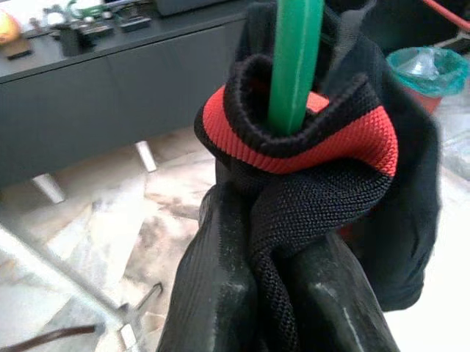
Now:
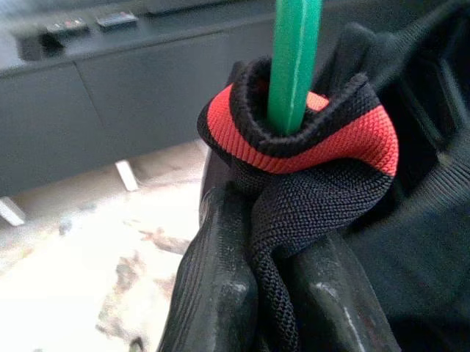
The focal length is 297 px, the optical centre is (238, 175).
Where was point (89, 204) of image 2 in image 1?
[116, 184]
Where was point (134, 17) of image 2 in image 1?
[149, 20]
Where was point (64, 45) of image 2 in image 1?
[95, 44]
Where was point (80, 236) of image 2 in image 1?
[109, 209]
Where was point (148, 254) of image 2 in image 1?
[166, 220]
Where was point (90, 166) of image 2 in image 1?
[117, 146]
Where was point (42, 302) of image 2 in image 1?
[81, 259]
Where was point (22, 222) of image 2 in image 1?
[61, 199]
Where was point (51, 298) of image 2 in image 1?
[87, 256]
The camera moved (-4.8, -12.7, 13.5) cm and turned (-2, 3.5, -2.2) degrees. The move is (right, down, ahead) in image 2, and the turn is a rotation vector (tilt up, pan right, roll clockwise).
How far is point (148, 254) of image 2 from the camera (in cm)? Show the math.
In image 1: (166, 220)
Lens distortion: small
With the camera's turn undone = (166, 220) rotated by (2, -3.5, 2.2) degrees = (145, 207)
Shift in y = 207 - 254 = -47 px
Pixels from centre = 207 - 175 = 32 px
Depth = (focal length × move down - pixels from centre × move ahead) / shift = (297 × (-12.7) - 32 × 13.5) / (-47) = (-3771.9 - 432) / (-47) = -4203.9 / (-47) = 89.4 cm
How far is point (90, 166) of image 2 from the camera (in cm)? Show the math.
In image 1: (117, 146)
Lens distortion: small
With the camera's turn undone = (117, 146) rotated by (2, -3.5, 2.2) degrees = (96, 129)
Shift in y = 129 - 166 = -37 px
Pixels from centre = 129 - 175 = -46 px
Depth = (focal length × move down - pixels from centre × move ahead) / shift = (297 × (-12.7) - (-46) × 13.5) / (-37) = (-3771.9 - (-621)) / (-37) = -3150.9 / (-37) = 85.2 cm
